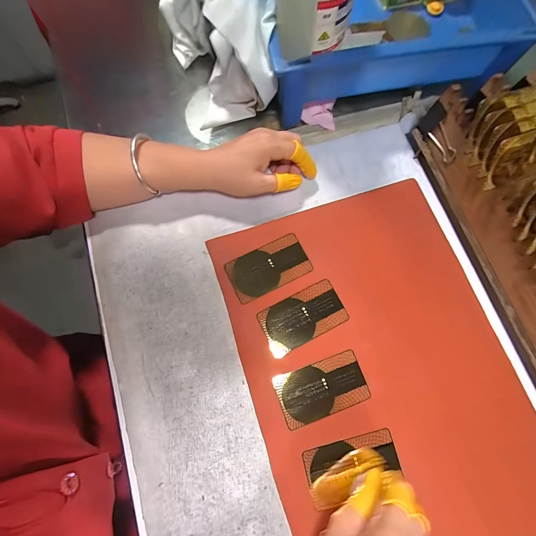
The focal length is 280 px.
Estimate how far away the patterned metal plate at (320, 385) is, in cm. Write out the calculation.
Endpoints: (279, 404), (363, 373)
True size ≈ 8.7 cm
Apparent size = √((363 − 279)² + (404 − 373)²) = 90 px
Depth = focal length × true size / apparent size = 280 × 8.7 / 90 = 27.1 cm
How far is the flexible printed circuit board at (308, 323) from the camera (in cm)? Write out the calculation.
Endpoints: (265, 337), (338, 297)
True size ≈ 8.5 cm
Apparent size = √((338 − 265)² + (337 − 297)²) = 83 px
Depth = focal length × true size / apparent size = 280 × 8.5 / 83 = 28.7 cm
